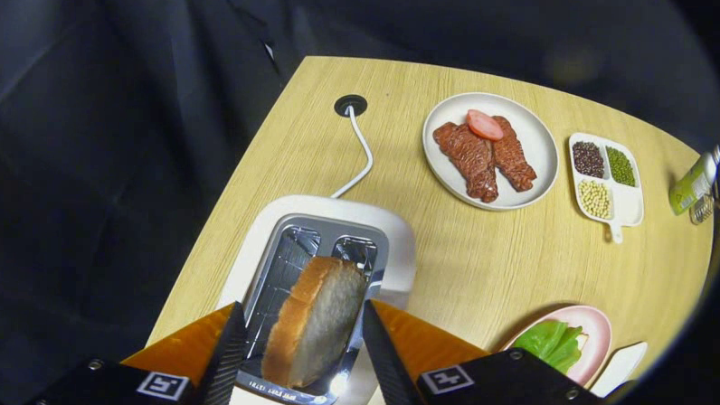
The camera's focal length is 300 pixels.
the wood table located at (483, 263) depth (from camera):
0.340m
the toaster located at (347, 227) depth:
0.199m
sensor-to-point at (149, 276) distance:
0.656m
the point at (143, 180) depth estimate:
0.606m
camera-nearest of the point at (349, 116) and the point at (260, 385):
The point at (260, 385)
